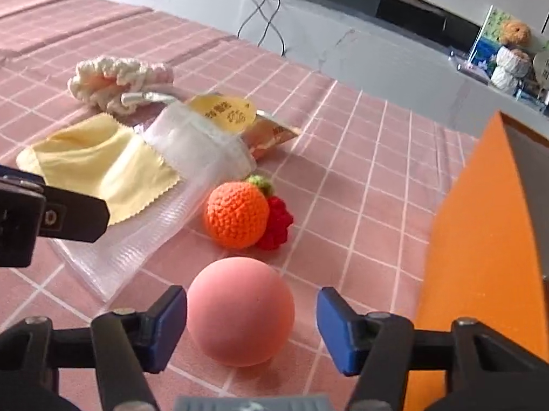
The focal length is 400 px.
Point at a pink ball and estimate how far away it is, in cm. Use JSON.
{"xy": [240, 302], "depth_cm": 17.3}
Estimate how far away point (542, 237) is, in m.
0.288
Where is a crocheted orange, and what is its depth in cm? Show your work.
Position in the image: (238, 207)
Edges: (236, 182), (236, 249)
Apparent size = 249 − 182 = 67 px
True size ≈ 4.0 cm
Depth = focal length × true size / apparent size = 400 × 4.0 / 67 = 23.9 cm
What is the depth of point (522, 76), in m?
1.263
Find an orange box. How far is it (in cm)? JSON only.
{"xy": [522, 209], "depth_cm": 14.9}
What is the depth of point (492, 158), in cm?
22.4
